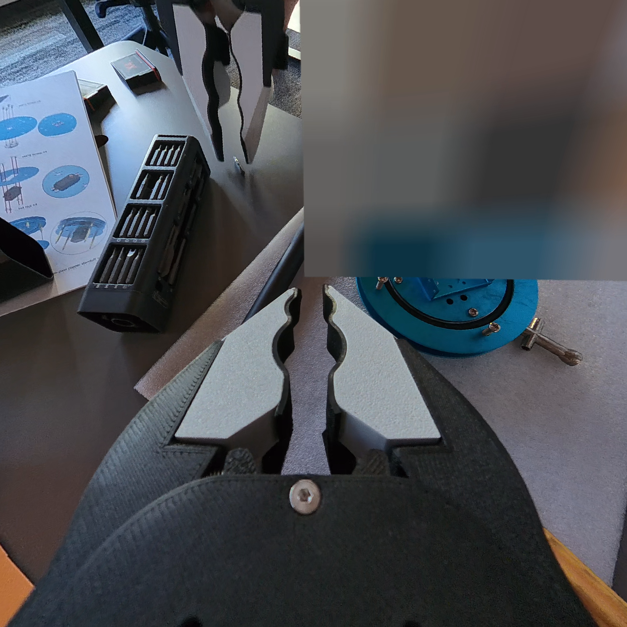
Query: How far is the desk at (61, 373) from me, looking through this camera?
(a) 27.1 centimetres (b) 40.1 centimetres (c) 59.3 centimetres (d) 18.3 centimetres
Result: (d)
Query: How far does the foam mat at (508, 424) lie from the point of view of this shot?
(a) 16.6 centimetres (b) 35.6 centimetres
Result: (a)
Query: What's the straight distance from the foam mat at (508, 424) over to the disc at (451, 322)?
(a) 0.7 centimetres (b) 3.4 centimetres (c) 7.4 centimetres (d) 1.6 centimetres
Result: (c)
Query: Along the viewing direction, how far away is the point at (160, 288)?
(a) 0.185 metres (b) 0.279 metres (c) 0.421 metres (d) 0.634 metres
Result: (a)
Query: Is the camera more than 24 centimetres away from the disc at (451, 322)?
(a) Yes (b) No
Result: (b)
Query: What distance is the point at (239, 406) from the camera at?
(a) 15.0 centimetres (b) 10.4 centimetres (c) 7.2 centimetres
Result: (c)
